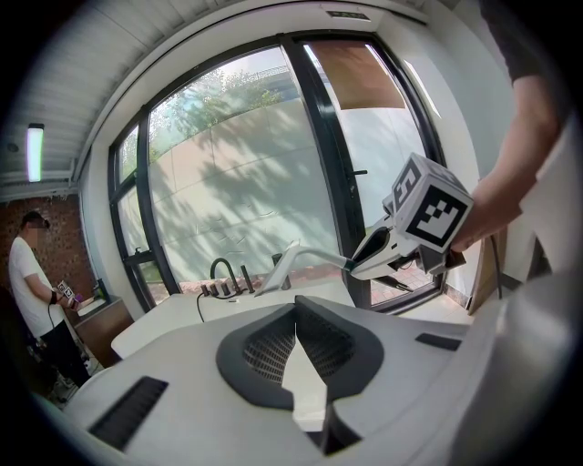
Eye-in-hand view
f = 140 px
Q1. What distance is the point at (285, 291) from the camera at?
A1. 79.6 centimeters

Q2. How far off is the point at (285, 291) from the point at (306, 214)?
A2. 50.6 centimeters

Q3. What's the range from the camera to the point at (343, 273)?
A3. 88.6 centimeters

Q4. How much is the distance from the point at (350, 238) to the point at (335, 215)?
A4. 17.2 centimeters

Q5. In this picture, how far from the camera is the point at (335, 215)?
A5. 81.2 centimeters

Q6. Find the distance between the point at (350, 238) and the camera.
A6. 82.6 centimeters

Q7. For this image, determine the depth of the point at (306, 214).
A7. 88.8 centimeters

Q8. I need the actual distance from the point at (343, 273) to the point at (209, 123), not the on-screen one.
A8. 149.0 centimeters

